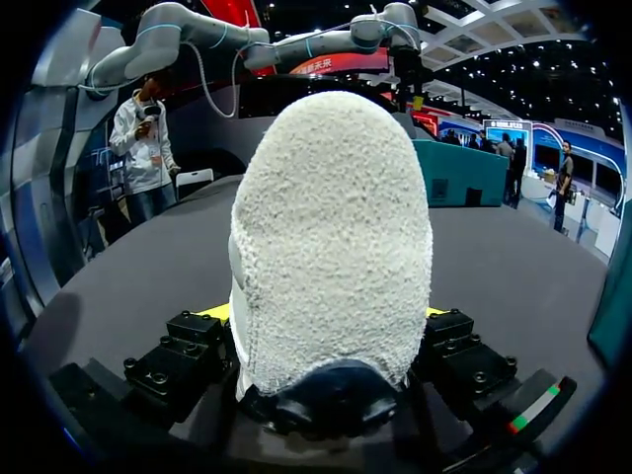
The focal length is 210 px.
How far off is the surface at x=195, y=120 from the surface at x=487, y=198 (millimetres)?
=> 3026 millimetres
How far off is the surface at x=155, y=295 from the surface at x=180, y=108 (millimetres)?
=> 3112 millimetres
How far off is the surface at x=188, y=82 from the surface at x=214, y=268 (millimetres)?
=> 3427 millimetres
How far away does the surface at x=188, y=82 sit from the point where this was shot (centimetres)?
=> 208.0 centimetres
